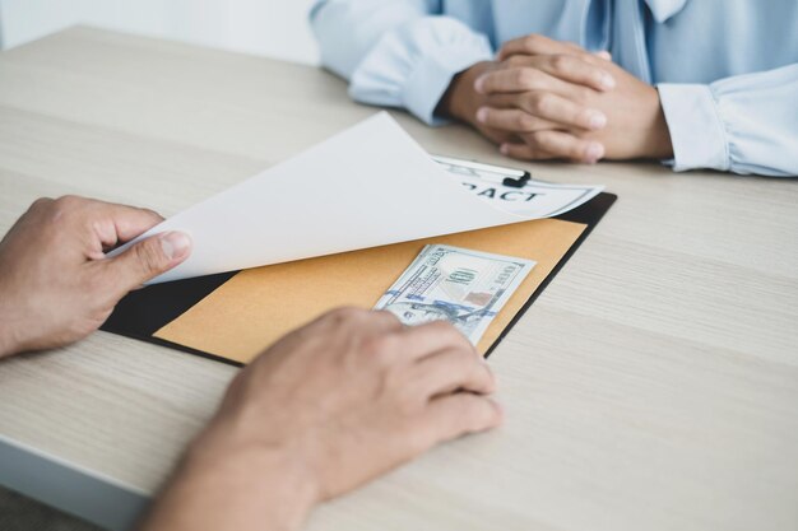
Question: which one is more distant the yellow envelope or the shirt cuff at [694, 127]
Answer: The shirt cuff.

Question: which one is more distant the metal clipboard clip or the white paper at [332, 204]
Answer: The metal clipboard clip.

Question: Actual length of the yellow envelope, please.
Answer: 27.3 cm.

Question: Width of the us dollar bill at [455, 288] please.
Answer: 6.2 cm.

